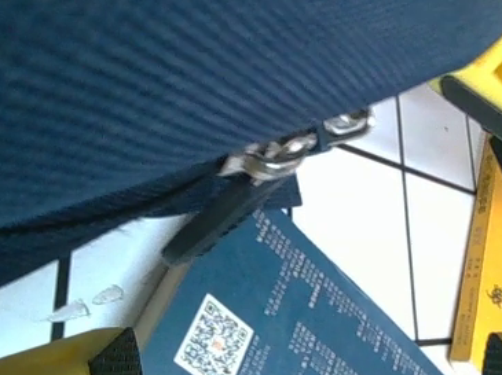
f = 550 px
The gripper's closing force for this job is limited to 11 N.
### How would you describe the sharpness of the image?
The image is somewhat blurry, and the small printed text is not legible.

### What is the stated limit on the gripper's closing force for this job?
The gripper's closing force is limited to 11 N.

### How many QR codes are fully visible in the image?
One QR code

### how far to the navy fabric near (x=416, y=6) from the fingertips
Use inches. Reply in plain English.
The Euclidean distance from the gripper fingertips to the navy fabric near (x=416, y=6) is 2.4 in.

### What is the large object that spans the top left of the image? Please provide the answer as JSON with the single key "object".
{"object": "dark blue ribbed fabric item"}

